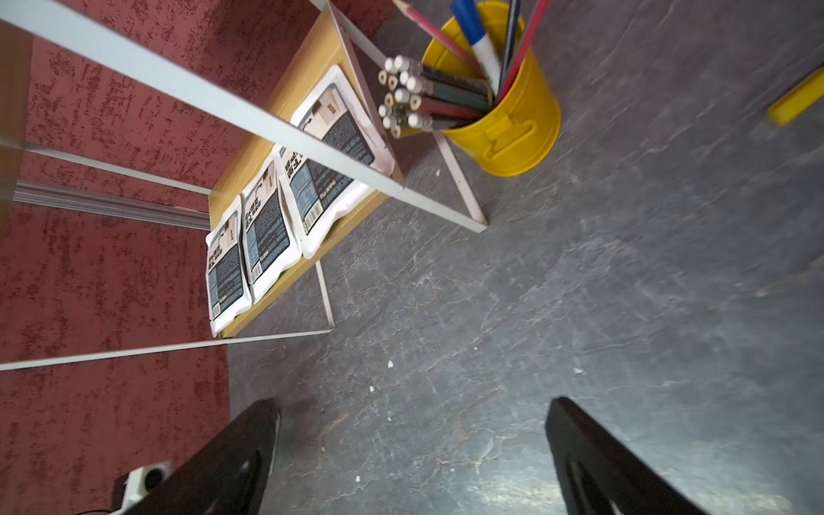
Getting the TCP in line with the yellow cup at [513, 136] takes eight centimetres to the right and six centimetres up.
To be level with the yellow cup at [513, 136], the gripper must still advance nineteen centimetres.
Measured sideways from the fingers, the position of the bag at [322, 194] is seven centimetres to the left.
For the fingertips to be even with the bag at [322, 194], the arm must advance fifteen centimetres.
